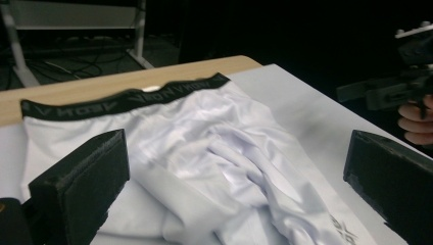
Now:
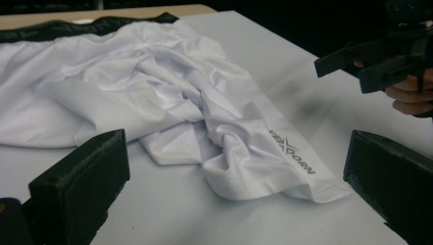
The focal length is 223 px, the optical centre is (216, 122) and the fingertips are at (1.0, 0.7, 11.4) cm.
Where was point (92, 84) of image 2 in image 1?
[175, 173]
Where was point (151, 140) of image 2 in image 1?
[224, 230]
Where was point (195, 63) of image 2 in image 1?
[254, 139]
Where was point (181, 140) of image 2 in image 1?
[248, 227]
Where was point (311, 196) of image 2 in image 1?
out of view
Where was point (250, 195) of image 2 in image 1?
out of view
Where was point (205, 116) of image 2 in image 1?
[270, 203]
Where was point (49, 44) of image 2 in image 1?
[128, 117]
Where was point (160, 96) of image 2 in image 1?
[227, 177]
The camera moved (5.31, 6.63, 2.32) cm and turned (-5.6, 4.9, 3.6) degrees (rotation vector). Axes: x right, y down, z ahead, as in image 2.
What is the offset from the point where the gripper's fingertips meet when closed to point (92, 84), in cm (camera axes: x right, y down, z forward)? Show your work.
In image 1: (175, 173)
Lens distortion: small
Corrected for the turn = (175, 173) rotated by (5.6, -4.9, -3.6) degrees = (158, 154)
Shift in y = 154 - 84 = 70 px
Pixels from centre = 154 - 122 = 32 px
Depth = (focal length × move down - pixels from centre × move ahead) / shift = (223 × 6.63 - 32 × 2.32) / 70 = (1478.49 - 74.24) / 70 = 1404.25 / 70 = 20.1 cm
Right of the camera = (x - centre x) × depth / focal length = (92 - 216) × 20.1 / 223 = -11.2 cm
Down from the camera = (y - centre y) × depth / focal length = (84 - 122) × 20.1 / 223 = -3.4 cm
Offset = (right, down, depth) - fingertips = (-11.2, -3.4, 20.1) - (1.0, 0.7, 11.4) = (-12.2, -4.1, 8.7) cm
Between the fingers? no
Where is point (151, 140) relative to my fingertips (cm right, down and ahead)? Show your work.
In image 1: (224, 230)
Lens distortion: small
Corrected for the turn = (224, 230) rotated by (5.6, -4.9, -3.6) degrees = (211, 204)
Shift in y = 204 - 140 = 64 px
Pixels from centre = 204 - 122 = 82 px
Depth = (focal length × move down - pixels from centre × move ahead) / shift = (223 × 6.63 - 82 × 2.32) / 64 = (1478.49 - 190.24) / 64 = 1288.25 / 64 = 20.1 cm
Right of the camera = (x - centre x) × depth / focal length = (151 - 216) × 20.1 / 223 = -5.9 cm
Down from the camera = (y - centre y) × depth / focal length = (140 - 122) × 20.1 / 223 = 1.6 cm
Offset = (right, down, depth) - fingertips = (-5.9, 1.6, 20.1) - (1.0, 0.7, 11.4) = (-6.9, 0.9, 8.7) cm
Between the fingers? no
